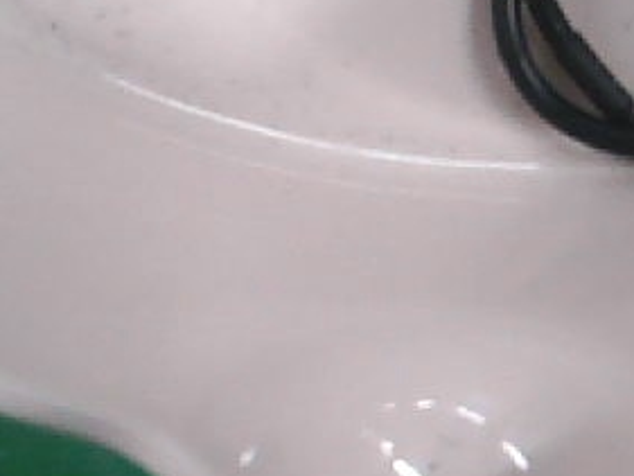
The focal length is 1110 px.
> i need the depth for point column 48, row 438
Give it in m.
0.214 metres
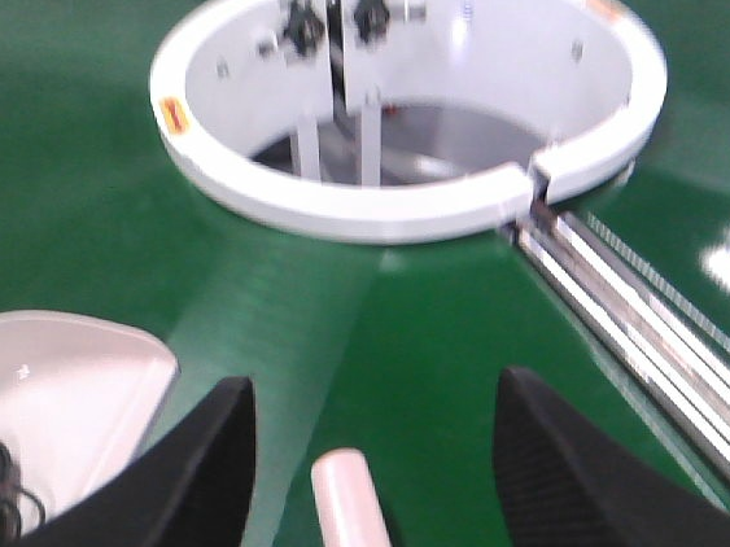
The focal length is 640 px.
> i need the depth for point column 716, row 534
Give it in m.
0.067 metres
